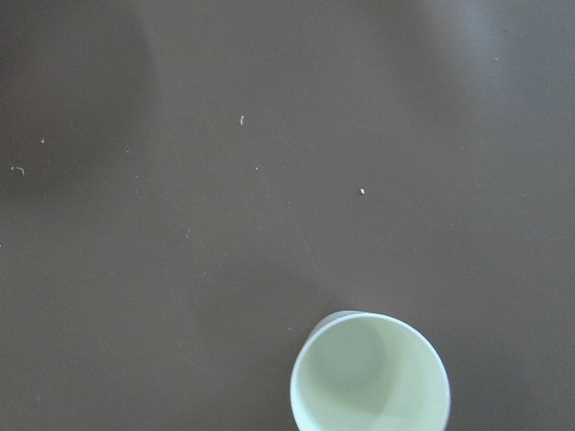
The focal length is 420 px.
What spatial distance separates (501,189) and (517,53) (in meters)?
0.101

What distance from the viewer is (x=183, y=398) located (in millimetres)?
284

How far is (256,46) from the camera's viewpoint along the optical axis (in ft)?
1.006

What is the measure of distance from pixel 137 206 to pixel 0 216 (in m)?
0.099

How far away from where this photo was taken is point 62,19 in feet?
1.022

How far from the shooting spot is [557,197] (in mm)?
293

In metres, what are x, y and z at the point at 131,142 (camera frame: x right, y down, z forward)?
(-0.113, -0.055, 0.302)

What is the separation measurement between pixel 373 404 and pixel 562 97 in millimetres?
254

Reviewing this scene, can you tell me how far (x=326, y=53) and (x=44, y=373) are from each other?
30.1 centimetres

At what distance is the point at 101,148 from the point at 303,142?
145 mm

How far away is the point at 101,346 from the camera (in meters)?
0.289

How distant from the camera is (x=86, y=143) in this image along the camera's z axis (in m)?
0.302

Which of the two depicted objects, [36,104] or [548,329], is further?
[36,104]

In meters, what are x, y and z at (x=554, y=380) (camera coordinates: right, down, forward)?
(0.181, 0.110, 0.281)

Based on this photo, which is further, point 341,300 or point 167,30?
point 167,30

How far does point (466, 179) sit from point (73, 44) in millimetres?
304

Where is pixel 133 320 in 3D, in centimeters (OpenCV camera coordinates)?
(-10.7, 7.1, 29.0)

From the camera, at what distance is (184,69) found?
306mm

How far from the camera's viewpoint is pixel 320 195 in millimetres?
296

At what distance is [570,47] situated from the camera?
0.302 meters

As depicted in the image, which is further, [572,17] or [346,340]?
[572,17]
